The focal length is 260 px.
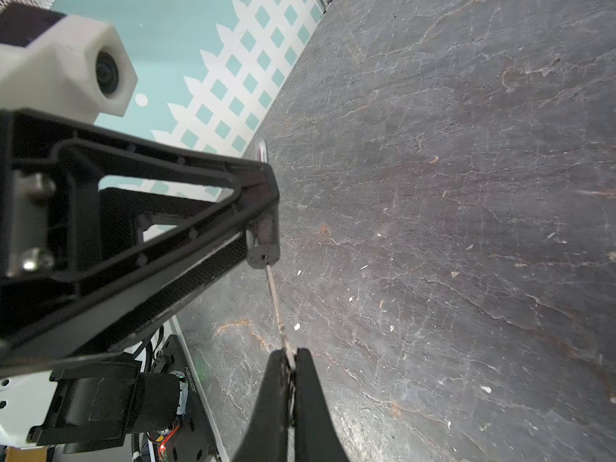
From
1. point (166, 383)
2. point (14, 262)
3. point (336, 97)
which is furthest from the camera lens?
point (336, 97)

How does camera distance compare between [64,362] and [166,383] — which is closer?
[64,362]

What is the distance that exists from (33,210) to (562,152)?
1.020 ft

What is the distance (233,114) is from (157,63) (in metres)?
0.17

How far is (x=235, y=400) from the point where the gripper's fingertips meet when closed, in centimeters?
27.1

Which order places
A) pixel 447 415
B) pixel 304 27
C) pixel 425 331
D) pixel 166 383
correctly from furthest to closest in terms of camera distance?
pixel 304 27 → pixel 166 383 → pixel 425 331 → pixel 447 415

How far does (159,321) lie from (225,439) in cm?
27.3

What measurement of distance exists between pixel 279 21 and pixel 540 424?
72.5 cm

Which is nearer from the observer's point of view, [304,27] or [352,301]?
[352,301]

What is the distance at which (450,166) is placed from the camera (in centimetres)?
25.9

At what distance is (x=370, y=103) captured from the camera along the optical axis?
36.1 cm

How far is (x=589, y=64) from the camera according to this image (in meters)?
0.22

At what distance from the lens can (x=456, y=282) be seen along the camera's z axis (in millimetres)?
221

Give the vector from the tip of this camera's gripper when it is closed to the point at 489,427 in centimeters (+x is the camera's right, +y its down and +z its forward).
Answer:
(12.4, 7.2, 8.5)

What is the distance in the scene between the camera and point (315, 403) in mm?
69

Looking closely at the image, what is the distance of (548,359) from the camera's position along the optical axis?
0.18m

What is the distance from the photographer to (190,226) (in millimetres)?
77

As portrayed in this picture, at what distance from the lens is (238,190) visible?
3.37 inches

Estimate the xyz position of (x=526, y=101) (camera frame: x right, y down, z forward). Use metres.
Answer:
(0.193, -0.108, 0.239)

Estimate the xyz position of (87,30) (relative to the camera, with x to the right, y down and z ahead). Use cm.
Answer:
(-9.9, -8.4, 10.6)

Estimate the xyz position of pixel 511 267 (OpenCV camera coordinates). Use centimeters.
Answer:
(15.0, 2.5, 20.3)

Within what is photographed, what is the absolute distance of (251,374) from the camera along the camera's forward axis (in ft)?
1.02

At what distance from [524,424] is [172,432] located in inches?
14.59

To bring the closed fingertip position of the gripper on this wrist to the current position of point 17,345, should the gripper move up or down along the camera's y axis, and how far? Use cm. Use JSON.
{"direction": "up", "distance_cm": 2.3}

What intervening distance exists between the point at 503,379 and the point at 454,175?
6.21 inches

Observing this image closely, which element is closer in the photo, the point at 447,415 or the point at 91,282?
the point at 91,282

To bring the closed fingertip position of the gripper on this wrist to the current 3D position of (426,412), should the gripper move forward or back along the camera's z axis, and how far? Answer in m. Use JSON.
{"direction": "forward", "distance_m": 0.106}
